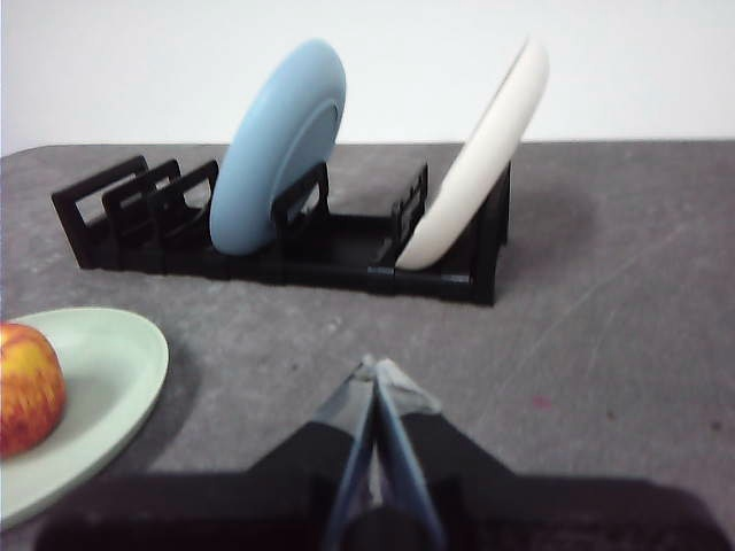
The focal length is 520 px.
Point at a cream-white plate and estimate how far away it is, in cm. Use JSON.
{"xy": [481, 161], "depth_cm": 32.4}
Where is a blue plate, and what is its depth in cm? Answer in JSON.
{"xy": [277, 145], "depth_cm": 37.2}
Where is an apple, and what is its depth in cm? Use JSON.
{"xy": [24, 385], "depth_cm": 28.3}
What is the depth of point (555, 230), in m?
0.500
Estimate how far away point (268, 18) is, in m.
0.765
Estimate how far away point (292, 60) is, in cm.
36.6
